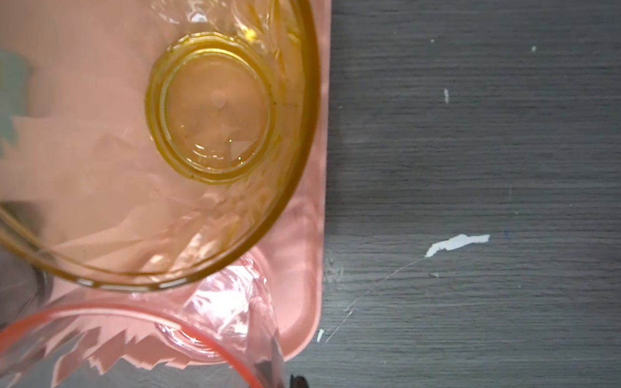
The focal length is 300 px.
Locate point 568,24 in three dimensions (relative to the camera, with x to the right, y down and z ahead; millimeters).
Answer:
(117, -72, 151)

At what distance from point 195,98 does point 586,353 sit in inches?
10.10

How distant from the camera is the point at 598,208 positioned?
0.546 feet

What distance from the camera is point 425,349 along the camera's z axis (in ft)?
0.584

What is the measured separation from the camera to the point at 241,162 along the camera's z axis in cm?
15.0

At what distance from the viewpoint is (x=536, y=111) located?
15.7 cm

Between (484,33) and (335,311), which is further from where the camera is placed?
(335,311)

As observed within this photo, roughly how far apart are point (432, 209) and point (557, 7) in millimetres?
99

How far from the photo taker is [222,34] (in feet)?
0.462

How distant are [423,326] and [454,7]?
0.504 ft

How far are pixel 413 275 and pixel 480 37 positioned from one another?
114mm

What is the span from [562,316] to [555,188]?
0.072m

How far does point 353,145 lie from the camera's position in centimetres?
15.6

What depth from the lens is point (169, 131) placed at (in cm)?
14.6

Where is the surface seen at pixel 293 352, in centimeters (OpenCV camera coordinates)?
(-1.0, 8.2, 16.0)

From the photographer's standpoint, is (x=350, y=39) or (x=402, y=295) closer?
(x=350, y=39)

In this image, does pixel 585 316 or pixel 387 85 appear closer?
pixel 387 85

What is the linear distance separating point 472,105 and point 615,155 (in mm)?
78

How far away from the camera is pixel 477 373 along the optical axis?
182 millimetres

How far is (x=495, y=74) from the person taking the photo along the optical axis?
0.504 ft

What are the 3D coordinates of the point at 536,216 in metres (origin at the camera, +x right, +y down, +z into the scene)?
(0.118, 0.012, 0.166)
